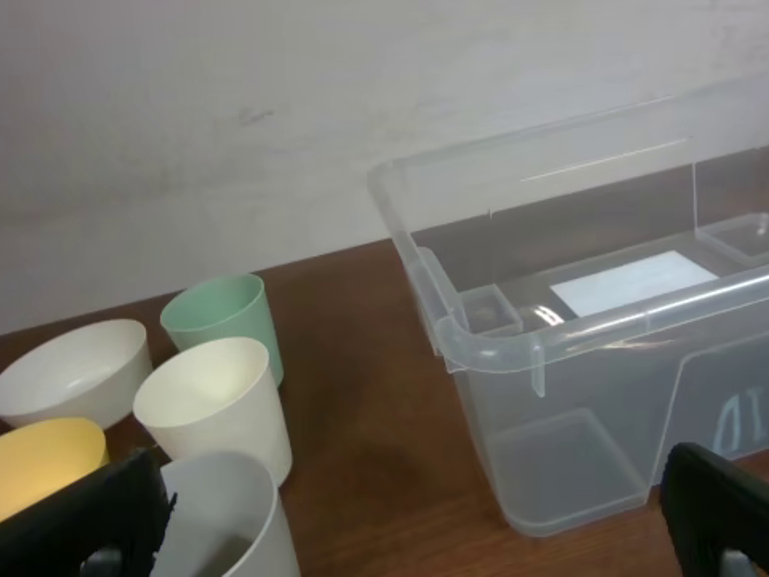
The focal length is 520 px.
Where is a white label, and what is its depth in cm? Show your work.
Position in the image: (665, 273)
Edge pixels: (563, 302), (694, 264)
Span in pixels = sqrt((694 - 563)^2 + (302 - 264)^2) = 136 px
Real span: about 12.3 cm
Depth = focal length * real span / span in pixels = 520 * 12.3 / 136 = 47.0 cm
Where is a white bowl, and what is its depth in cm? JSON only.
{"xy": [88, 393], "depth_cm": 38.0}
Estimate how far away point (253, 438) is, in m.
0.283
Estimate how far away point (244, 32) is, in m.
0.504
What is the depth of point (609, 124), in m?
0.429
